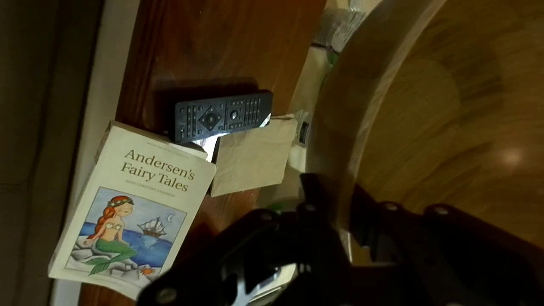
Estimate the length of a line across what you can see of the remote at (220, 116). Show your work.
Real size ≈ 5.1 cm
Opposite edges: (218, 97), (223, 134)
Size in pixels = sqrt((223 - 218)^2 + (134 - 97)^2) = 37 px
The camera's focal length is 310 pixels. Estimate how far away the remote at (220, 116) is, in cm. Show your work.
Distance from the camera = focal length * real size / size in pixels = 310 * 5.1 / 37 = 42.7 cm
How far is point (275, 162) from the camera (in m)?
0.58
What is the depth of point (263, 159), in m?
0.55
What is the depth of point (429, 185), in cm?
24.2
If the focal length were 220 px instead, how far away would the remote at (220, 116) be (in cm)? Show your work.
Distance from the camera = focal length * real size / size in pixels = 220 * 5.1 / 37 = 30.3 cm
